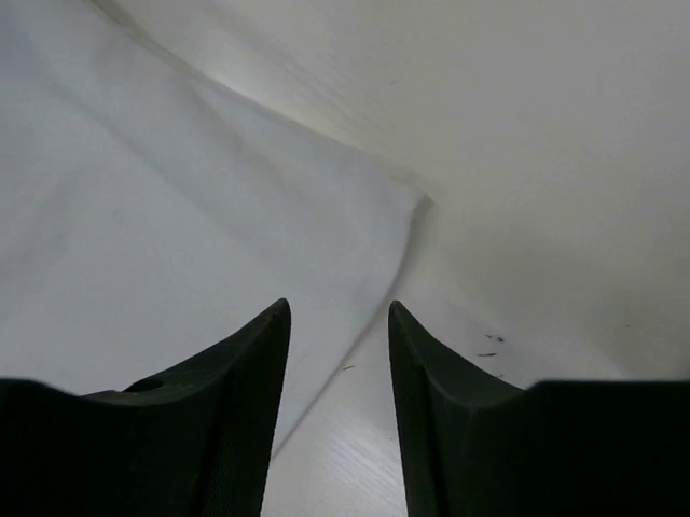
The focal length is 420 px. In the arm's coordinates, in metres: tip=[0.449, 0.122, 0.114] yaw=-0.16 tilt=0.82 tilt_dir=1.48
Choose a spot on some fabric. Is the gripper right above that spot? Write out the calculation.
Fabric: at (166, 207)
Spot straight below the gripper: (357, 278)
Gap right in the picture ~ -0.115 m
Gap up in the picture ~ 0.042 m
Picture right, in the arm's axes = (cos(yaw), sin(yaw)) = (cos(-0.16), sin(-0.16)) = (0.987, -0.159)
Picture up, in the arm's axes = (-sin(yaw), cos(yaw)) = (0.159, 0.987)
Move = gap right * picture right + gap up * picture up = -0.115 * (0.987, -0.159) + 0.042 * (0.159, 0.987) = (-0.107, 0.060) m
Target = tip + move = (0.449, 0.122) + (-0.107, 0.060) = (0.342, 0.182) m
Length of the move = sqrt((-0.107)**2 + 0.060**2) = 0.123 m
Lined up (within 0.02 m)? 0.123 >= 0.02, so no
